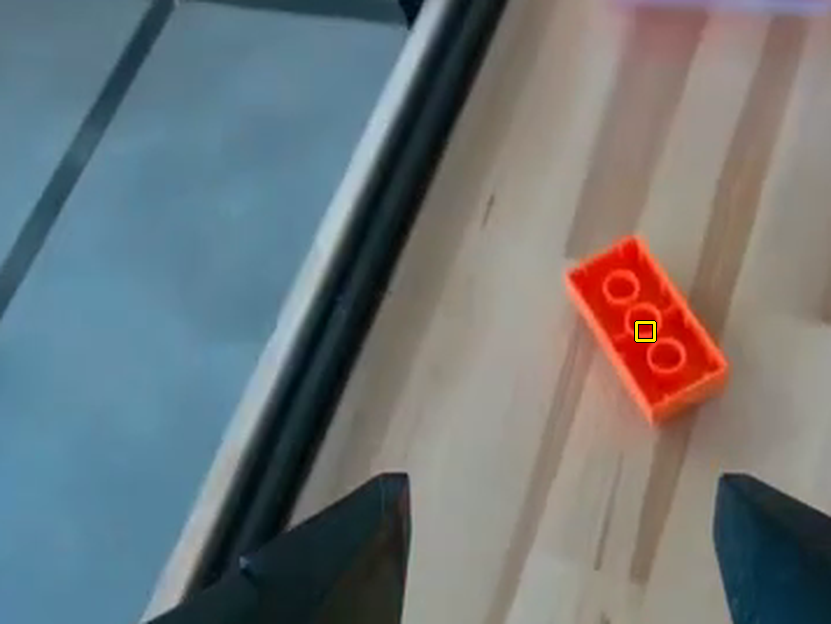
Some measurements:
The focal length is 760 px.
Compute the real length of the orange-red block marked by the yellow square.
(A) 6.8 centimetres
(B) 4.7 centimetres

(A)

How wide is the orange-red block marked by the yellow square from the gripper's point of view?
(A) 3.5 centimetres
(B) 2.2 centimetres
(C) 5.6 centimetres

(A)

